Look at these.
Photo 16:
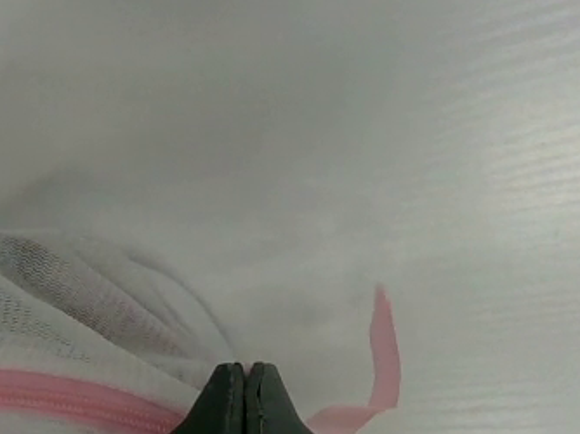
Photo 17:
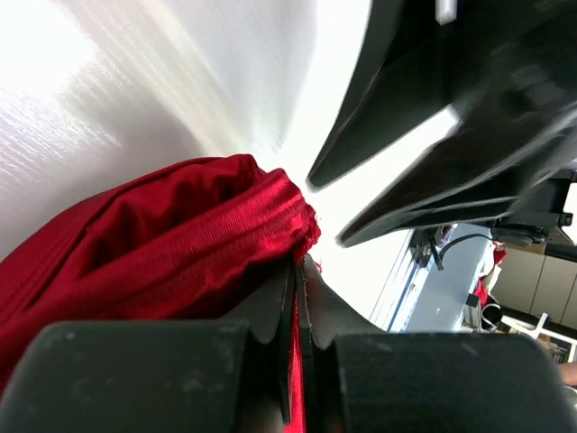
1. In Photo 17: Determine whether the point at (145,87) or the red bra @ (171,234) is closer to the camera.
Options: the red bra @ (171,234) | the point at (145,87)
the red bra @ (171,234)
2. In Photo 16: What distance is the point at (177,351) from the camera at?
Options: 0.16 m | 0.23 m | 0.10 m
0.23 m
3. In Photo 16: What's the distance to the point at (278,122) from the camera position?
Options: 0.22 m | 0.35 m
0.22 m
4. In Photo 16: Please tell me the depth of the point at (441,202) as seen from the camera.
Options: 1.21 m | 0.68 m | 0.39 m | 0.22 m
0.22 m
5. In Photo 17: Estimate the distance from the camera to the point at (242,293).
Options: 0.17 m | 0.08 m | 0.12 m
0.12 m
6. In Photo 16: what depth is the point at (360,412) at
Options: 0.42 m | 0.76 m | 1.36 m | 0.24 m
0.24 m
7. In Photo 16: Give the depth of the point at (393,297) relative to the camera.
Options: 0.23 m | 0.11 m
0.23 m
